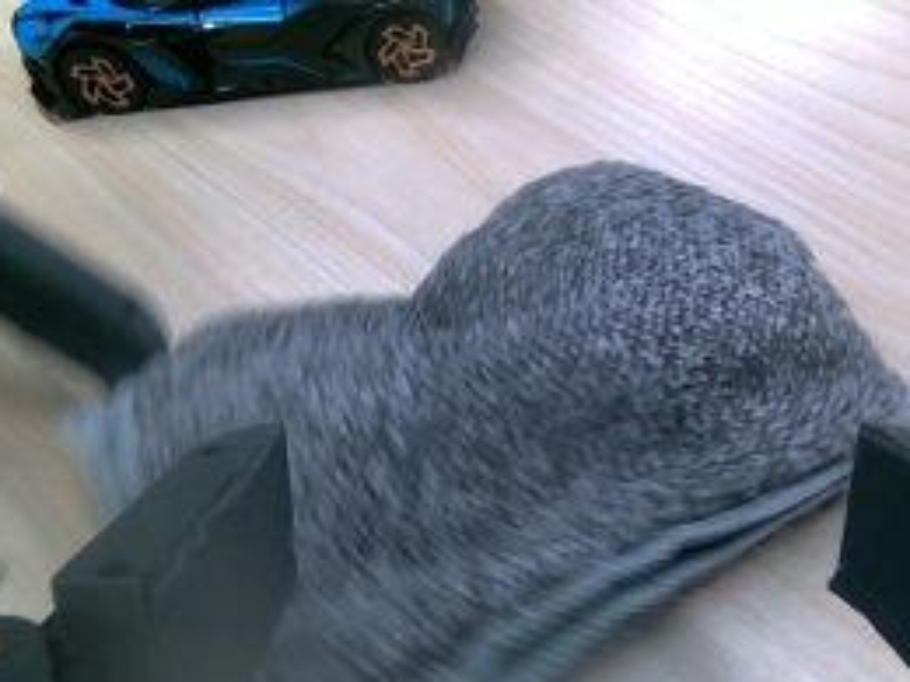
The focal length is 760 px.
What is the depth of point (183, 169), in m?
0.21
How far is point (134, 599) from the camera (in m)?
0.06
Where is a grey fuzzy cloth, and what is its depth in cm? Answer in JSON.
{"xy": [572, 417], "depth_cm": 14.1}
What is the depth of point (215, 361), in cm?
14.6
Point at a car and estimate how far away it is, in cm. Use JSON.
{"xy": [124, 57], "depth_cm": 21.6}
